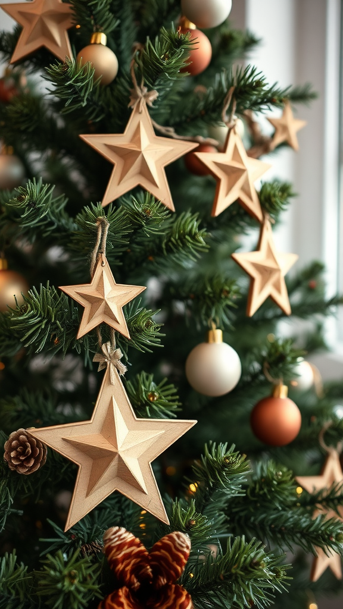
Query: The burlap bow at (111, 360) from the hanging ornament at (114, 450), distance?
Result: about 8.1 cm
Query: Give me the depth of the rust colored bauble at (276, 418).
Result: about 69.5 cm
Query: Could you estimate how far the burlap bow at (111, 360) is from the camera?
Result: about 55.5 cm
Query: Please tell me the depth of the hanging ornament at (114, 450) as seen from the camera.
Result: about 53.5 cm
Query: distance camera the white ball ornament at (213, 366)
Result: about 66.4 cm
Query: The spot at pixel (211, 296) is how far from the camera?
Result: about 68.5 cm
